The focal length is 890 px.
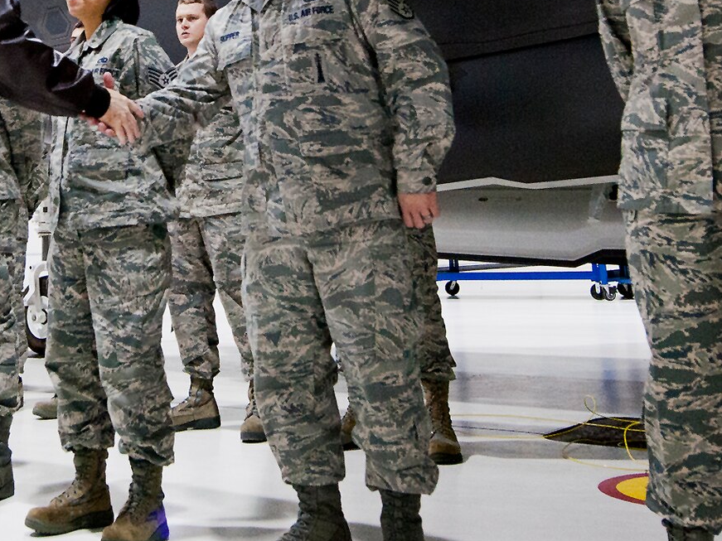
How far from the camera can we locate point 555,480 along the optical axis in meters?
3.04

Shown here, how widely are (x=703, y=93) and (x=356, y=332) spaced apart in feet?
2.68

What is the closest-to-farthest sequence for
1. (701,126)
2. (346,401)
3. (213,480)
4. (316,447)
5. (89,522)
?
(701,126)
(316,447)
(89,522)
(213,480)
(346,401)

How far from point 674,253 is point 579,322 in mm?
7063

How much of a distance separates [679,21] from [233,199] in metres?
2.48

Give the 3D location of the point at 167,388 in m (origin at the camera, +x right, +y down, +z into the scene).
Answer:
(-0.50, 0.30, 2.26)

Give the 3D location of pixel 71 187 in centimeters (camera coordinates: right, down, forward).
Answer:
(-78, -22, 228)

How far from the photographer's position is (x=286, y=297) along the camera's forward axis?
205 cm

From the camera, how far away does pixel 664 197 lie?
173cm

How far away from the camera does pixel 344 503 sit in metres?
2.82

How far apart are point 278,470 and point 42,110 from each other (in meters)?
1.80

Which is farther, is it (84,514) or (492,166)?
(492,166)

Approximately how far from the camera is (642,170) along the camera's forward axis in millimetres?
1767

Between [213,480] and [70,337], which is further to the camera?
[213,480]

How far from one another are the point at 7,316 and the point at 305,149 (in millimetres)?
1332

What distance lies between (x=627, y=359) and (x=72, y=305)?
14.7ft

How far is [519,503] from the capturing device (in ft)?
9.12

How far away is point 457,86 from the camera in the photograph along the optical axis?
141 inches

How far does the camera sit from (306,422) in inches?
81.7

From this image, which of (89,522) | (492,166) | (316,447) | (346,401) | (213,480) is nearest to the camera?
(316,447)

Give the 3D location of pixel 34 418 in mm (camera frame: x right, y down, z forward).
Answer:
(-1666, 759, 4398)

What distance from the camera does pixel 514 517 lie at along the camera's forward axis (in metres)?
2.63

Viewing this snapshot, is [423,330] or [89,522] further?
[423,330]
